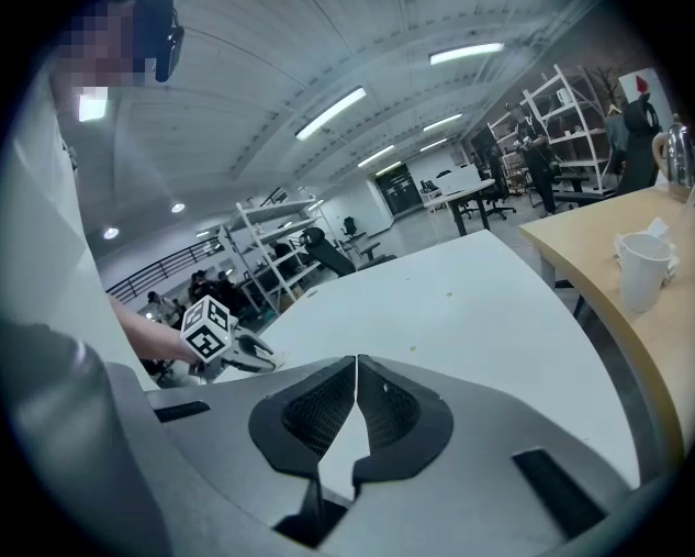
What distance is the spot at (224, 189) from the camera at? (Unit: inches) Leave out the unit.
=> 106.2
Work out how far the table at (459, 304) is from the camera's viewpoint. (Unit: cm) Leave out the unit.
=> 23.9
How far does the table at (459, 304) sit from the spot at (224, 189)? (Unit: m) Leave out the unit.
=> 4.051
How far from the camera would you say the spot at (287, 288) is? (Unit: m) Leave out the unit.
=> 2.285
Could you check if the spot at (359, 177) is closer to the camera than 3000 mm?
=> No
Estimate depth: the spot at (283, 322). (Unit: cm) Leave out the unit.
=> 59.3
